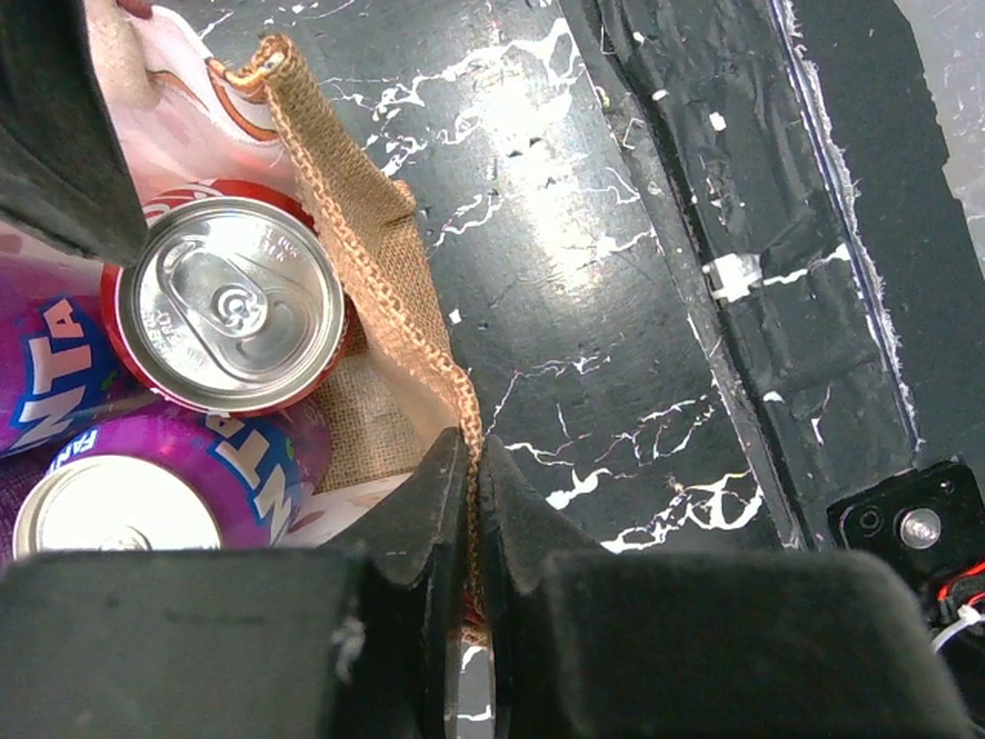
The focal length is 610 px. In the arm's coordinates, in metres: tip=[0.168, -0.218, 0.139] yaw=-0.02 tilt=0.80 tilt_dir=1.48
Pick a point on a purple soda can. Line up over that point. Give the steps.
Purple soda can: at (165, 476)
Where the gripper would land: (458, 396)
Offset right in the picture: about -0.079 m
Offset up in the picture: about -0.008 m
Picture right, in the arm's axes = (cos(yaw), sin(yaw)) = (cos(-0.02), sin(-0.02)) = (1.000, -0.020)
Picture up, in the arm's axes = (-sin(yaw), cos(yaw)) = (0.020, 1.000)
Move = offset right * picture right + offset up * picture up = -0.079 * (1.000, -0.020) + (-0.008) * (0.020, 1.000) = (-0.079, -0.006) m
New position = tip + move = (0.168, -0.218) + (-0.079, -0.006) = (0.089, -0.224) m
Length of the move = sqrt((-0.079)^2 + (-0.006)^2) = 0.079 m
Lined up to begin with (within 0.02 m)? 0.079 >= 0.02, so no
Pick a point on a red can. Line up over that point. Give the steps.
Red can: at (231, 319)
Where the gripper would land: (458, 396)
Offset right in the picture: about -0.061 m
Offset up in the picture: about 0.032 m
Picture right, in the arm's axes = (cos(yaw), sin(yaw)) = (cos(-0.02), sin(-0.02)) = (1.000, -0.020)
Picture up, in the arm's axes = (-sin(yaw), cos(yaw)) = (0.020, 1.000)
Move = offset right * picture right + offset up * picture up = -0.061 * (1.000, -0.020) + 0.032 * (0.020, 1.000) = (-0.060, 0.033) m
New position = tip + move = (0.168, -0.218) + (-0.060, 0.033) = (0.108, -0.185) m
Length of the move = sqrt((-0.060)^2 + 0.033^2) = 0.068 m
Lined up to begin with (within 0.02 m)? 0.068 >= 0.02, so no
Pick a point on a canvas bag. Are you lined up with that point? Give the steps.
Canvas bag: at (193, 116)
Where the gripper would land: (458, 396)
Offset right in the picture: about -0.067 m
Offset up in the picture: about 0.080 m
Picture right, in the arm's axes = (cos(yaw), sin(yaw)) = (cos(-0.02), sin(-0.02)) = (1.000, -0.020)
Picture up, in the arm's axes = (-sin(yaw), cos(yaw)) = (0.020, 1.000)
Move = offset right * picture right + offset up * picture up = -0.067 * (1.000, -0.020) + 0.080 * (0.020, 1.000) = (-0.065, 0.081) m
New position = tip + move = (0.168, -0.218) + (-0.065, 0.081) = (0.103, -0.137) m
Length of the move = sqrt((-0.065)^2 + 0.081^2) = 0.104 m
Lined up (within 0.02 m)? 0.104 >= 0.02, so no
